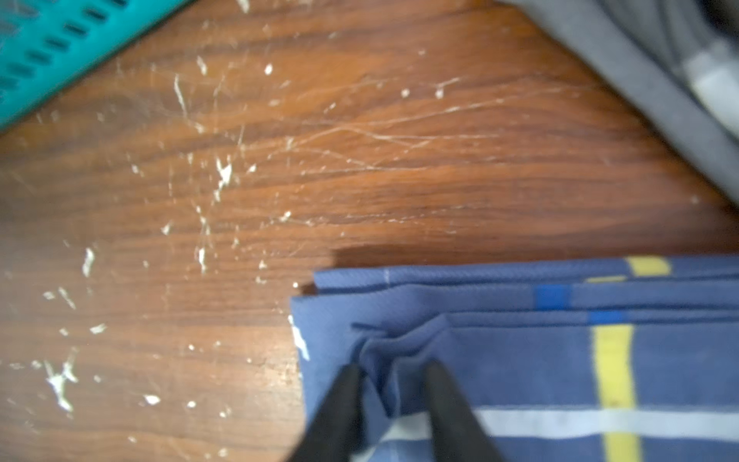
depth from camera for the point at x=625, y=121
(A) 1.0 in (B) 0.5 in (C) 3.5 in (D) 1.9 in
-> (C)
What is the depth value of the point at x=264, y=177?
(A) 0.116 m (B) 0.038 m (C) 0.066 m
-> (A)
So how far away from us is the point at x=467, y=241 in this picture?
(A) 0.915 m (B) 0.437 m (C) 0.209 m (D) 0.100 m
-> (D)
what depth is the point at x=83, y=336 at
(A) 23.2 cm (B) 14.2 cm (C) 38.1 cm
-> (B)
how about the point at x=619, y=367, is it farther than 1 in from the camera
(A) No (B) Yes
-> (B)
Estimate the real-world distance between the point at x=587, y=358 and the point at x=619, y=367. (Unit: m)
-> 0.009 m
